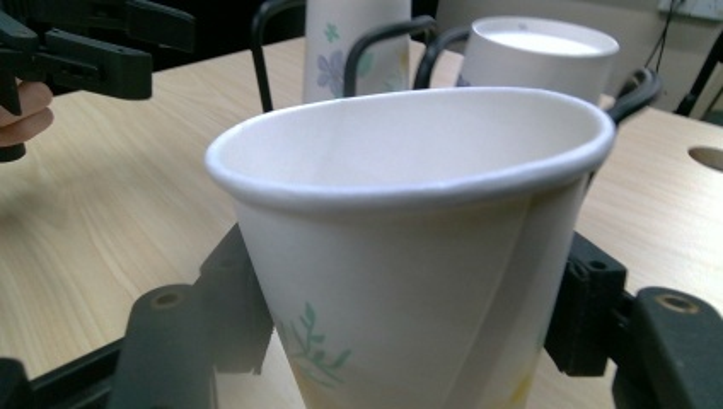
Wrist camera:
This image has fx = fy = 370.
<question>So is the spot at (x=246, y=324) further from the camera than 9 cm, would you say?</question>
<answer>No.</answer>
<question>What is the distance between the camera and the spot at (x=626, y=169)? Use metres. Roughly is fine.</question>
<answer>0.32 m.</answer>
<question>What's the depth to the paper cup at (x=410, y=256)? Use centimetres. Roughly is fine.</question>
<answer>5 cm.</answer>
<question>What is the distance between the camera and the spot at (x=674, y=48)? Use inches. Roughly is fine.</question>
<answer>47 in.</answer>
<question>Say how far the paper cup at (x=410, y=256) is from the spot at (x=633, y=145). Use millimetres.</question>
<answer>407 mm.</answer>
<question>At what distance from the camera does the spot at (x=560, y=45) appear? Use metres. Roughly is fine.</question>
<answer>0.13 m.</answer>
